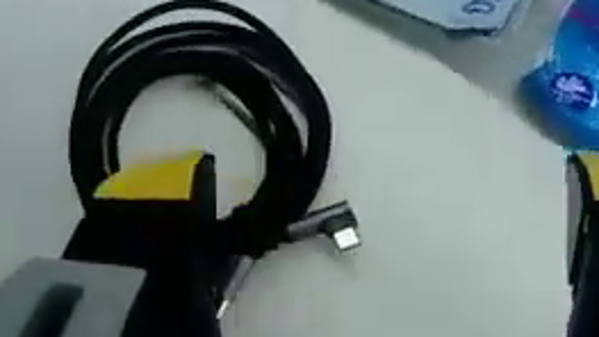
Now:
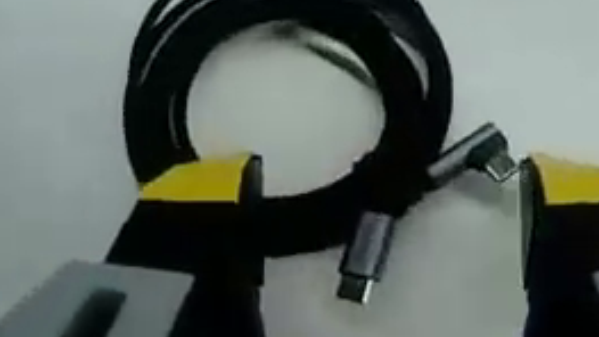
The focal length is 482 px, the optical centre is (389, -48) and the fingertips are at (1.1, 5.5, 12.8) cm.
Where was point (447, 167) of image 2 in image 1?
[303, 228]
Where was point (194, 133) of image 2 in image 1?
[124, 158]
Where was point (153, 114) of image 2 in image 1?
[92, 137]
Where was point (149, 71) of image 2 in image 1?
[92, 99]
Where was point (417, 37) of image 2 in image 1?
[306, 106]
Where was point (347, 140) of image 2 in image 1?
[238, 183]
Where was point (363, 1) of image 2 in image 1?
[268, 72]
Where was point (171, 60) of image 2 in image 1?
[113, 90]
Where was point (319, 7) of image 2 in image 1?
[232, 71]
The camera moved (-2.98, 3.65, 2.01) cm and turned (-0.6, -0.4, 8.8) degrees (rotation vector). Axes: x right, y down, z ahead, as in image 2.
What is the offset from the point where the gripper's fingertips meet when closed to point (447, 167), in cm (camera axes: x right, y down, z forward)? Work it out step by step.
Match in image 1: (303, 228)
Lens distortion: too large to triangulate
Depth by eye ≈ 12.2 cm
Right of the camera ≈ 1.6 cm
Down from the camera ≈ 5.9 cm
Offset = (right, down, depth) - fingertips = (1.6, 5.9, 12.2) - (1.1, 5.5, 12.8) = (0.5, 0.4, -0.6) cm
Between the fingers? yes
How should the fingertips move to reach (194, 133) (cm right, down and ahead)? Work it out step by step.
Match in image 1: (124, 158)
Lens distortion: too large to triangulate
Depth by eye ≈ 14.3 cm
Right of the camera ≈ -6.5 cm
Down from the camera ≈ 6.0 cm
Offset = (right, down, depth) - fingertips = (-6.5, 6.0, 14.3) - (1.1, 5.5, 12.8) = (-7.6, 0.5, 1.5) cm
Between the fingers? no
